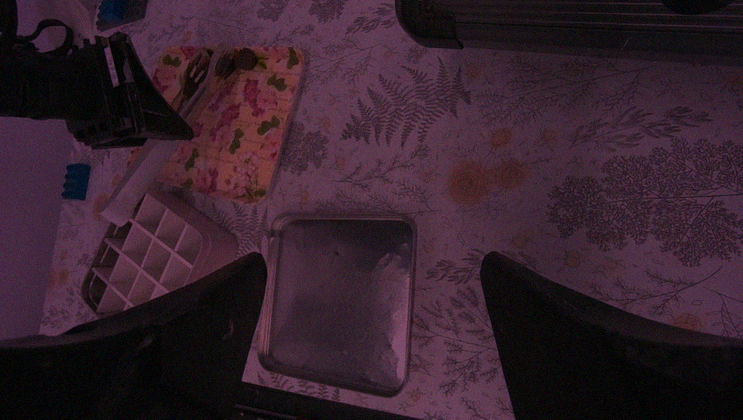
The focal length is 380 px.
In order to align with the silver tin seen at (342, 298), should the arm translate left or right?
left
